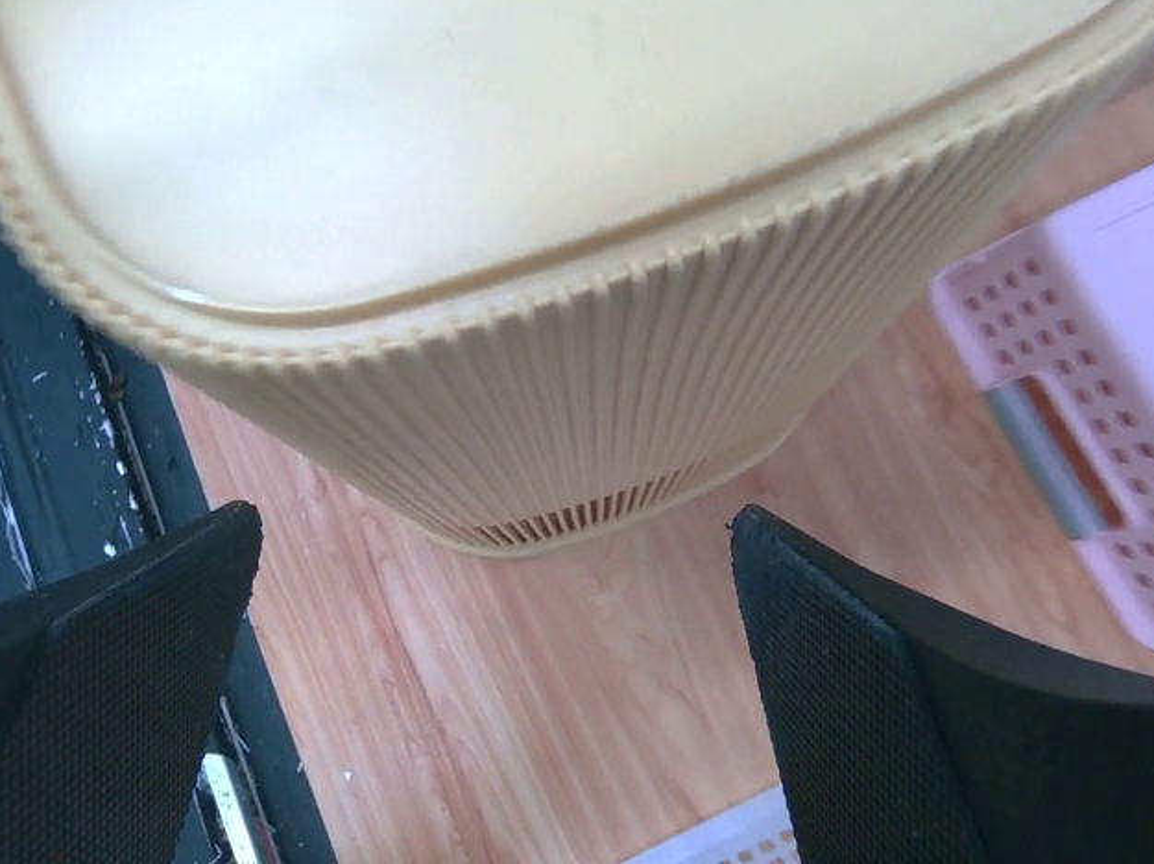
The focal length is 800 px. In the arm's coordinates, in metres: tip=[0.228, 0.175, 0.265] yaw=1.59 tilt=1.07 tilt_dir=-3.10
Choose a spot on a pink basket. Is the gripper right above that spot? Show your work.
Pink basket: pixel (1127, 318)
Going straight down, the gripper lands at: (532, 557)
Offset right in the image ≈ 0.240 m
Offset up in the image ≈ 0.090 m
Image right, in the arm's axes = (cos(yaw), sin(yaw)) = (cos(1.59), sin(1.59)) = (-0.019, 1.000)
Image up, in the arm's axes = (-sin(yaw), cos(yaw)) = (-1.000, -0.019)
Move = offset right × image right + offset up × image up = 0.240 × (-0.019, 1.000) + 0.090 × (-1.000, -0.019) = (-0.095, 0.238) m
Goal = tip + move = (0.228, 0.175) + (-0.095, 0.238) = (0.133, 0.413) m
Distance to move = √((-0.095)² + 0.238²) = 0.256 m
Lined up (within 0.02 m)? 0.256 ≥ 0.02, so no
